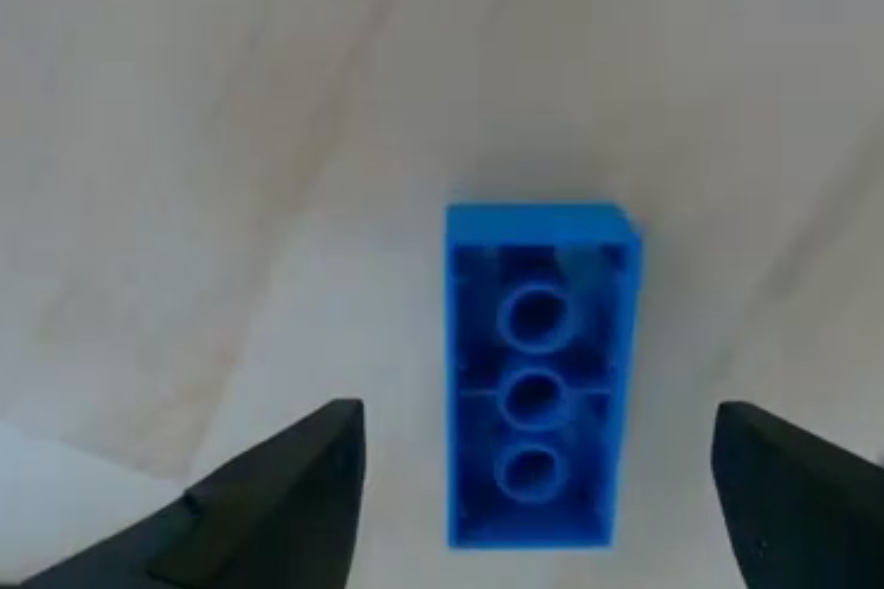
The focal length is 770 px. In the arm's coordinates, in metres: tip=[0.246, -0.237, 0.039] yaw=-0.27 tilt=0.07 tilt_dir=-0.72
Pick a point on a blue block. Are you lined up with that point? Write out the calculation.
Blue block: at (542, 260)
Where the gripper would land: (529, 346)
Gap right in the picture ~ 0.003 m
Gap up in the picture ~ 0.015 m
Picture right, in the arm's axes = (cos(yaw), sin(yaw)) = (cos(-0.27), sin(-0.27)) = (0.964, -0.267)
Picture up, in the arm's axes = (-sin(yaw), cos(yaw)) = (0.267, 0.964)
Move = gap right * picture right + gap up * picture up = 0.003 * (0.964, -0.267) + 0.015 * (0.267, 0.964) = (0.007, 0.014) m
New position = tip + move = (0.246, -0.237) + (0.007, 0.014) = (0.253, -0.223) m
Distance to move = sqrt(0.007**2 + 0.014**2) = 0.016 m
Lined up (within 0.02 m)? 0.016 < 0.02, so yes
